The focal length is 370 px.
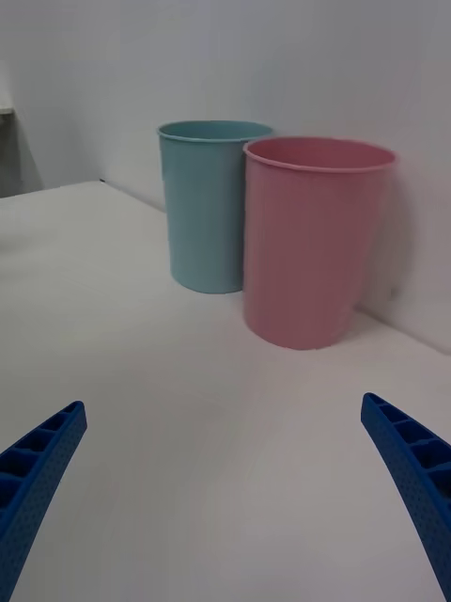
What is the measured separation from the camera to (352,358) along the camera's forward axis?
0.449m

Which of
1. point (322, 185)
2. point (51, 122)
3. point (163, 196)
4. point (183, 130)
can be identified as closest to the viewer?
point (322, 185)

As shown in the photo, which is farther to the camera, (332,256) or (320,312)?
(320,312)

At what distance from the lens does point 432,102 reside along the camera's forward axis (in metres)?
0.377

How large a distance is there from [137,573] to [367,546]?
172mm

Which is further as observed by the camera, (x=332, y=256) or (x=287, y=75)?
(x=287, y=75)

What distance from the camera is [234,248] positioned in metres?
0.525

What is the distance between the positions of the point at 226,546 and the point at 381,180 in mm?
347

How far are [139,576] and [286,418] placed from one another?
0.186m

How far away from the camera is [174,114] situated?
2.316ft

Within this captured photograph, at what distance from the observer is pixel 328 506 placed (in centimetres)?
30.1

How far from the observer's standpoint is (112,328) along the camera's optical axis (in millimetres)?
492

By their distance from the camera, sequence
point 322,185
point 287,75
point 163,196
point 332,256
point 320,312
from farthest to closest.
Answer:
point 163,196
point 287,75
point 320,312
point 332,256
point 322,185

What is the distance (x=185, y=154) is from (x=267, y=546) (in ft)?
1.362

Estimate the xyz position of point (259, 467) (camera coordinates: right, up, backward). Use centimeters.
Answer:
(3.4, -14.6, -32.9)

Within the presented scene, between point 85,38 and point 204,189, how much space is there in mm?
684

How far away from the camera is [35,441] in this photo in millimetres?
124

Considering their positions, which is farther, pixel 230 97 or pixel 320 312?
pixel 230 97

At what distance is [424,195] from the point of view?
1.365 feet

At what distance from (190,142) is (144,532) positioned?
1.326 ft

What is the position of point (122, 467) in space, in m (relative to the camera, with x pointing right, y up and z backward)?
(-0.088, -0.146, -0.328)

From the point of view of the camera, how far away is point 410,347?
467 millimetres

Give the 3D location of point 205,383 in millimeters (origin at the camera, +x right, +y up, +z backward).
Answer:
(-18, -88, -413)
